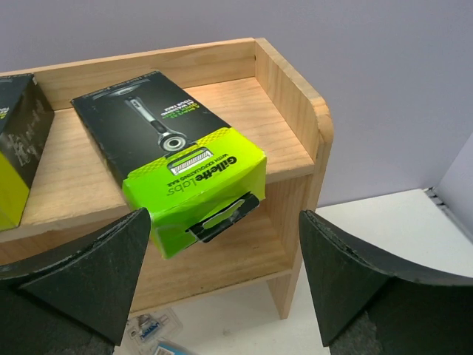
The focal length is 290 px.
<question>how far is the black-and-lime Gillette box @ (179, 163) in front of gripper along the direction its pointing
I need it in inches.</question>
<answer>2.5 inches</answer>
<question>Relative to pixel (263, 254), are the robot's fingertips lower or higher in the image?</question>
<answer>Higher</answer>
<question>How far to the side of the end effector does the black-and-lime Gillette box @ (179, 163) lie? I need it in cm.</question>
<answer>Left 3.7 centimeters</answer>
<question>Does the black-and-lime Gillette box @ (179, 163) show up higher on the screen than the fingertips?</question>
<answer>Yes</answer>
